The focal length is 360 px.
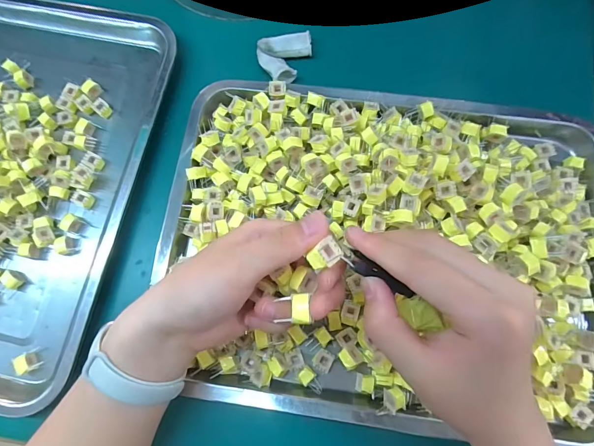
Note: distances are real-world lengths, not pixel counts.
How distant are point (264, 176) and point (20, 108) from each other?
24.9cm

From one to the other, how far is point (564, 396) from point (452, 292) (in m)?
0.205

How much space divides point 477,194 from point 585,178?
130 millimetres

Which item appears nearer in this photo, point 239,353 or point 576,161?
point 239,353

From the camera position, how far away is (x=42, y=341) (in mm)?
313

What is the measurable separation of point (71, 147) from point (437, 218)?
0.357 metres

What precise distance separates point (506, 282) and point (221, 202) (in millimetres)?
224

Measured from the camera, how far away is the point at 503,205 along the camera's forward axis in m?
0.304

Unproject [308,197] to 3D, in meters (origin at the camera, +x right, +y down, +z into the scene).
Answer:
(0.010, -0.023, 0.325)

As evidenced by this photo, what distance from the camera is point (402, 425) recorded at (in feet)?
0.922

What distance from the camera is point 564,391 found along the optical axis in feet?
0.969

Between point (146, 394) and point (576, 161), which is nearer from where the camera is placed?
point (146, 394)

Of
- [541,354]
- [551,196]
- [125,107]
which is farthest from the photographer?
[125,107]

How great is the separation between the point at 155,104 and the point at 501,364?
0.344m

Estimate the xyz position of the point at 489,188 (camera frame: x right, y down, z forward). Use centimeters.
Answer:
(15.5, -2.8, 30.2)

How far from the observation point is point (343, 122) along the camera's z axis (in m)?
0.328

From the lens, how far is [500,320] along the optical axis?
16.9 centimetres

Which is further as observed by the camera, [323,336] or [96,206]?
[96,206]

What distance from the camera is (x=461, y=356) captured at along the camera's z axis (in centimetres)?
18.1

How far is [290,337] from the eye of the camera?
0.999ft

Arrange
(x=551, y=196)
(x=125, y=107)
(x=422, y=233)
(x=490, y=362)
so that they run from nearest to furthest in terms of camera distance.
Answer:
(x=490, y=362) < (x=422, y=233) < (x=551, y=196) < (x=125, y=107)

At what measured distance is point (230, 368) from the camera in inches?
11.15

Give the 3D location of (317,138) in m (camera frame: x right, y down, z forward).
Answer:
(0.017, -0.075, 0.326)
